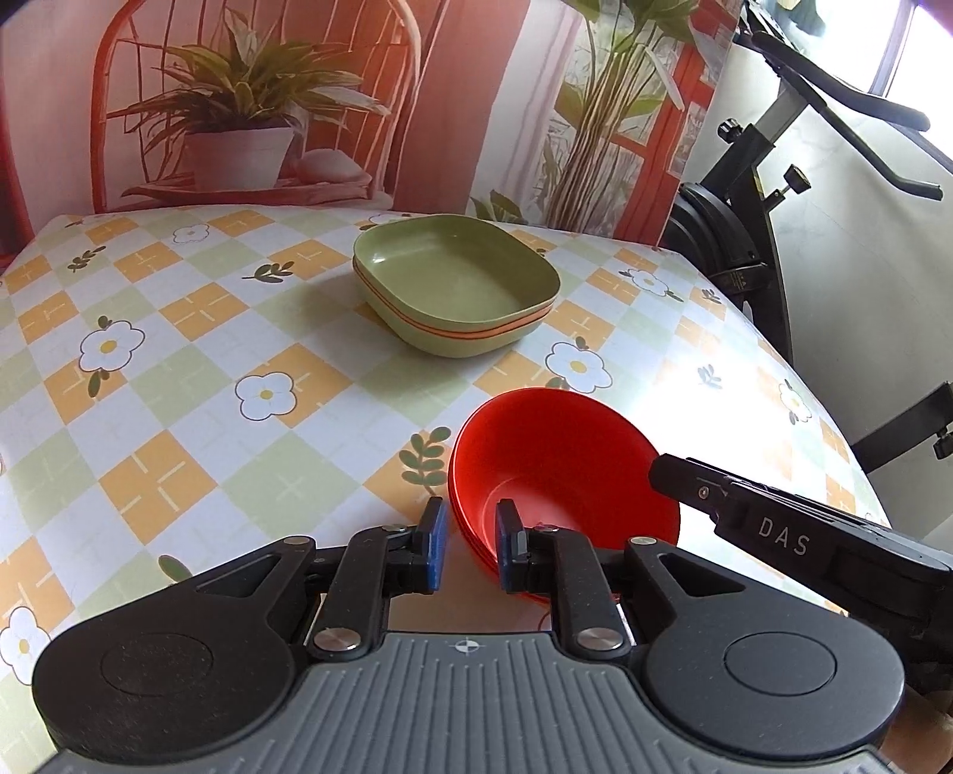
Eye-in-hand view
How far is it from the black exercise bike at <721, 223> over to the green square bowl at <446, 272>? 67.2 cm
